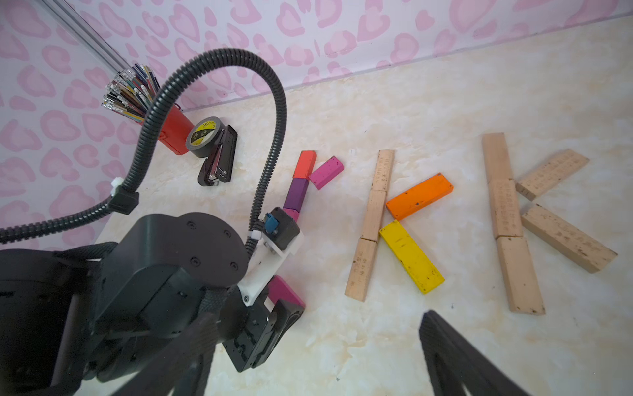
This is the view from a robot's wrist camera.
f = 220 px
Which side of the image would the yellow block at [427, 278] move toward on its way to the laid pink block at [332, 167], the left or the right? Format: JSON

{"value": "left"}

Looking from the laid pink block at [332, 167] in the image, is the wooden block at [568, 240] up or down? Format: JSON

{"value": "down"}

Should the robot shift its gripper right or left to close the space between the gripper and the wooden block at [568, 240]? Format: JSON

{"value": "right"}

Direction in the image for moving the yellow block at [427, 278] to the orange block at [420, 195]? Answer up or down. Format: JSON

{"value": "up"}

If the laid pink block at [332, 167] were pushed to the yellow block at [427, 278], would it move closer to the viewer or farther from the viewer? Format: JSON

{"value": "closer"}

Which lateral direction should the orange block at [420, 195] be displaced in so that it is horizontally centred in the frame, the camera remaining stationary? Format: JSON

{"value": "left"}

